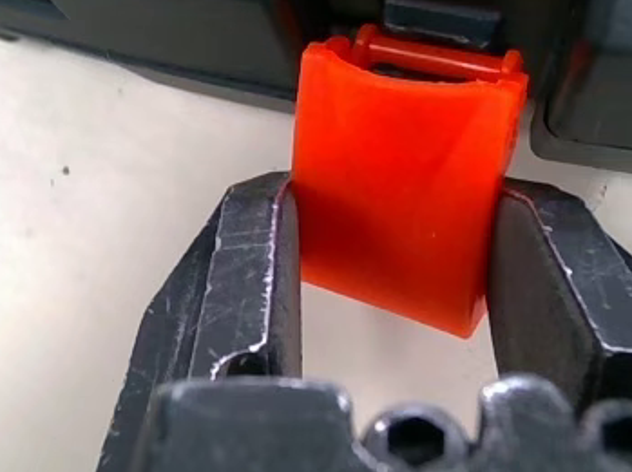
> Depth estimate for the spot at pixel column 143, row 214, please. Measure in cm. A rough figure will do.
Close to 14 cm.
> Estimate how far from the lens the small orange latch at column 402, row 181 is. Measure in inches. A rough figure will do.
That's 4 in.
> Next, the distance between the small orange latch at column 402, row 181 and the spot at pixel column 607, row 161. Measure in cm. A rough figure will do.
3 cm
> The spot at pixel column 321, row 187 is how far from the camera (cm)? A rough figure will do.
Maybe 9 cm.
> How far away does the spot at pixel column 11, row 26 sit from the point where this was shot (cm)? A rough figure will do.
11 cm from the camera.
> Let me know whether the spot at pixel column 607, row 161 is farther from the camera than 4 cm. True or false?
true
